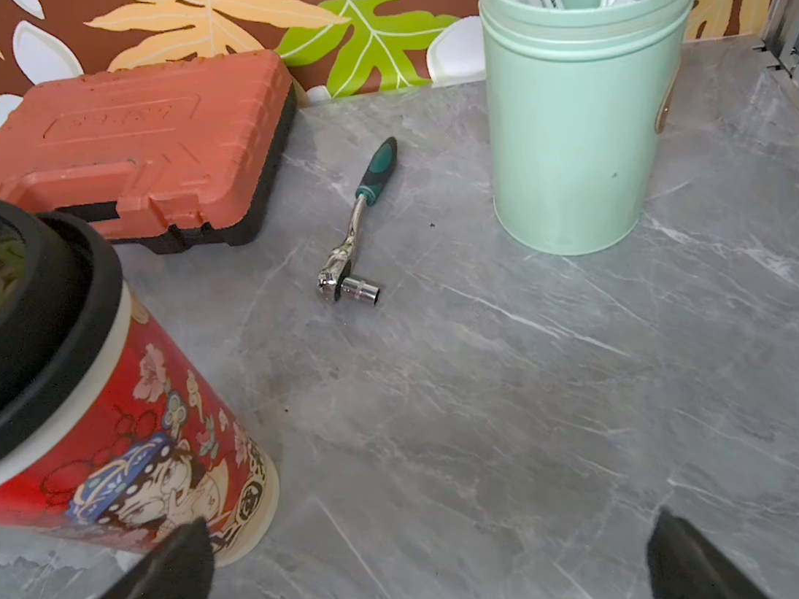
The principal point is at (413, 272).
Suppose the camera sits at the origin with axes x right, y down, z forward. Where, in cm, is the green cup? (7.7, -9.1, 23.4)
